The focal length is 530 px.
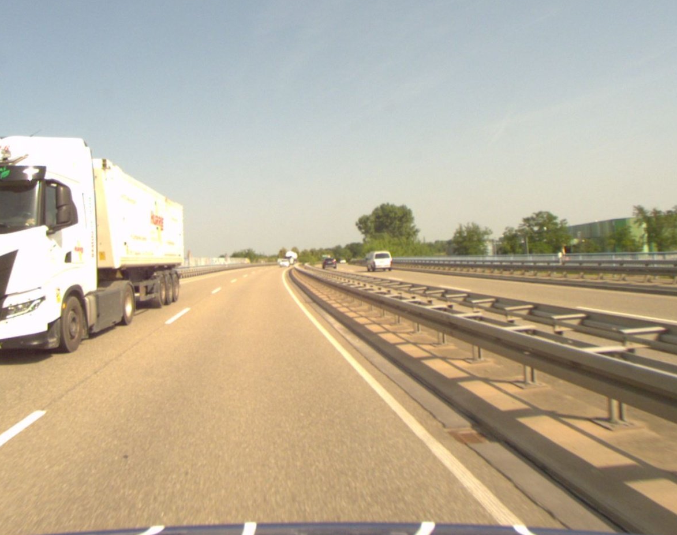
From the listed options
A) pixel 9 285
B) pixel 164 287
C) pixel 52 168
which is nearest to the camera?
pixel 9 285

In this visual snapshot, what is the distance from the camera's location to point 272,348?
979 cm

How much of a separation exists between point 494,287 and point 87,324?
1967 cm

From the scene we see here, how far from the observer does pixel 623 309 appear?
1614 cm

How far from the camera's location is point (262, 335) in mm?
11398

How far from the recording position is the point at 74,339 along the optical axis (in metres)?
8.58

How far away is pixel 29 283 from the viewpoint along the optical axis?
23.8 ft

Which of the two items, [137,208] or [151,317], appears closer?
[137,208]

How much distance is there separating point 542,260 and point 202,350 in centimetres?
2247

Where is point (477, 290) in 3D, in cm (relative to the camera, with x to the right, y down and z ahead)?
(559, 98, 2399)

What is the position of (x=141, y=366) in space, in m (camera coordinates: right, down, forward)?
(-3.25, 1.60, 8.08)

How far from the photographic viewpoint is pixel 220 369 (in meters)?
7.87

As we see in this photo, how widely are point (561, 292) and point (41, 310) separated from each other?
749 inches

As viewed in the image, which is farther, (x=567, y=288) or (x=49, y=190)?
(x=567, y=288)

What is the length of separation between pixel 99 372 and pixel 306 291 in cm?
1642

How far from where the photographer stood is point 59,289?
797 centimetres

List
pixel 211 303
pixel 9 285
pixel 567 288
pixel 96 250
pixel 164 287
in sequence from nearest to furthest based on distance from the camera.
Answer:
pixel 9 285 < pixel 96 250 < pixel 164 287 < pixel 211 303 < pixel 567 288

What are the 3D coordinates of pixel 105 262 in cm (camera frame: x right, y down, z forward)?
(-546, -11, 1141)

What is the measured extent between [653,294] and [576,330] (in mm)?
13847

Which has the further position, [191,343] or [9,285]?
[191,343]

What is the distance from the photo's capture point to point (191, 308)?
17.5m

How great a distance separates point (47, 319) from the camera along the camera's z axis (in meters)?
7.50

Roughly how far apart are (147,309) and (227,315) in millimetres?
4019
